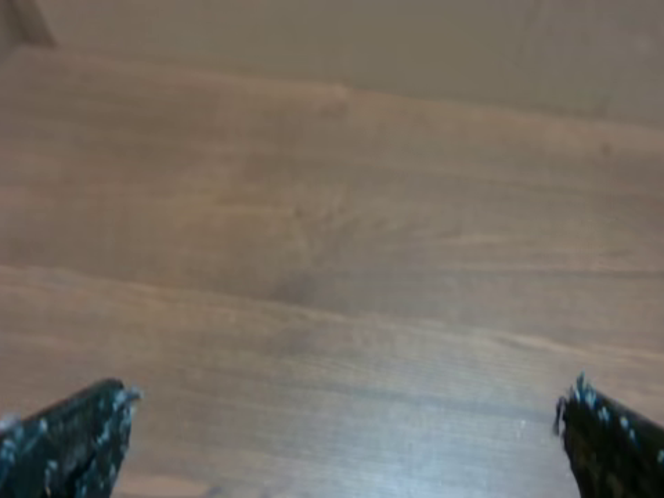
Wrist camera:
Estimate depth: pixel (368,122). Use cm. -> It's 60.2 centimetres away.
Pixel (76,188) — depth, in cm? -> Pixel (76,188) sits about 51.5 centimetres away.
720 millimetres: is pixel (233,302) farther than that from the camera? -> no
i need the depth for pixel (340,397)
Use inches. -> About 15.0 inches.
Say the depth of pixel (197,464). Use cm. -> That's 34.9 centimetres.
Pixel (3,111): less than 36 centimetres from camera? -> no
